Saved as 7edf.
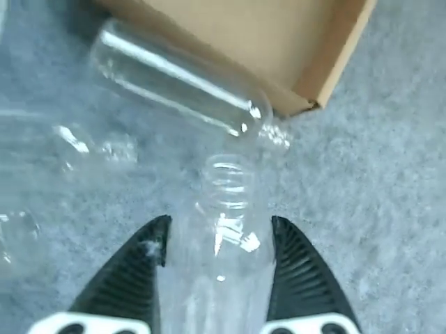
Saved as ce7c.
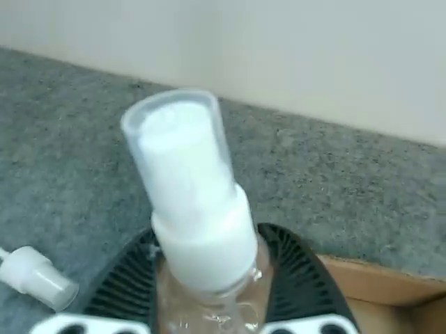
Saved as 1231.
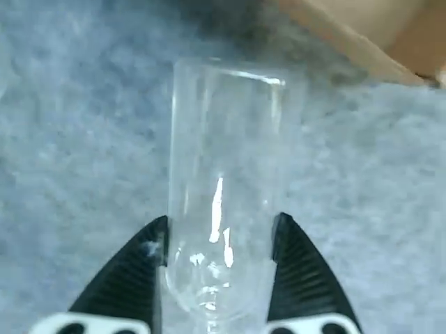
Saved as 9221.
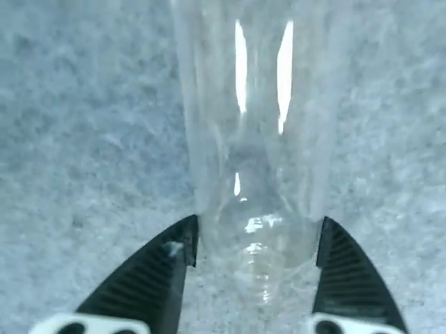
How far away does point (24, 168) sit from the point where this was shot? about 127 millimeters
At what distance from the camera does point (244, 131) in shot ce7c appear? about 263 millimeters
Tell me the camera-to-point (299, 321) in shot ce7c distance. about 80 millimeters
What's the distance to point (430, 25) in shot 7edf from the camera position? about 223 millimeters
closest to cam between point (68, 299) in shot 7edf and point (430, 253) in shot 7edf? point (68, 299) in shot 7edf
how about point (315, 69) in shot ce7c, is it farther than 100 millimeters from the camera yes
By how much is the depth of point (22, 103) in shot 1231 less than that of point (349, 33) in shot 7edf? 24 millimeters
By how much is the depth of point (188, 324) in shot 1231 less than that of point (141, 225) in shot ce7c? 42 millimeters
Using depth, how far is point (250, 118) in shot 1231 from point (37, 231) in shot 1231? about 120 millimeters
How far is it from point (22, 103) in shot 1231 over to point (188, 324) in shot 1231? about 138 millimeters
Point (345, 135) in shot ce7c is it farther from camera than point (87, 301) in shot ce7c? yes
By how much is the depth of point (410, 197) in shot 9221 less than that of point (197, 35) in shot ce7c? 134 millimeters
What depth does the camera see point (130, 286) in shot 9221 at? about 87 millimeters
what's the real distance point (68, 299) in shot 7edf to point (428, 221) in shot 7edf about 240 millimeters
